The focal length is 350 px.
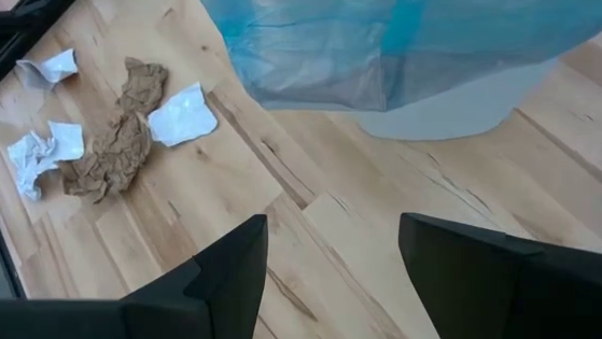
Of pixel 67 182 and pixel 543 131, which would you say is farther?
pixel 67 182

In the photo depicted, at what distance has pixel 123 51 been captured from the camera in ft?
1.652

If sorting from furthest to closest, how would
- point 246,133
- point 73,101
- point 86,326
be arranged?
1. point 73,101
2. point 246,133
3. point 86,326

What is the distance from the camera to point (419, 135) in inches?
13.62

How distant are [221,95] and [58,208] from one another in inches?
11.11

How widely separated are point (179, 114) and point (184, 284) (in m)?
0.409

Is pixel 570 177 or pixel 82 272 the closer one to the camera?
pixel 570 177

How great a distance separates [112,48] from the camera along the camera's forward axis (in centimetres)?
51.2

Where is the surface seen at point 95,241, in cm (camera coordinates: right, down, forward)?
(-26.6, 9.3, 44.6)

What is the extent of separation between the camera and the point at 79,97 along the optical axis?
0.512 m

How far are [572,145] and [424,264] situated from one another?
30.3cm

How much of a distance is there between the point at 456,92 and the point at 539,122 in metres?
0.078

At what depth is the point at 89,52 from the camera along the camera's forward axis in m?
0.526

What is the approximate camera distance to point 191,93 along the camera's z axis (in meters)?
0.442

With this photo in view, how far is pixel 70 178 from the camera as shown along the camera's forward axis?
1.481 feet

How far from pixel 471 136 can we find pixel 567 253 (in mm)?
296

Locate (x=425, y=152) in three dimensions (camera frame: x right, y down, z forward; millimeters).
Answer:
(123, -17, 341)

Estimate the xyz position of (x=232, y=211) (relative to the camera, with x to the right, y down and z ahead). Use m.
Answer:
(-0.078, 0.048, 0.394)

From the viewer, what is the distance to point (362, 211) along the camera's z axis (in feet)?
1.143

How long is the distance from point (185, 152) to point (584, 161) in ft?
1.349

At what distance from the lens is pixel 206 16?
0.468m

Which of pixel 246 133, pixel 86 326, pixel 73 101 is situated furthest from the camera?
pixel 73 101

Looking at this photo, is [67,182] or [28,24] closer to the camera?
[67,182]
